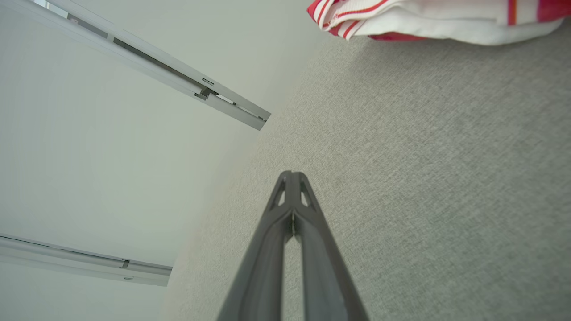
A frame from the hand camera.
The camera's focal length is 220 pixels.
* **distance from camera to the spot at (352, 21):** 13 centimetres
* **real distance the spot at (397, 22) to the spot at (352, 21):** 3 centimetres
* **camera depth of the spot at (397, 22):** 12 centimetres
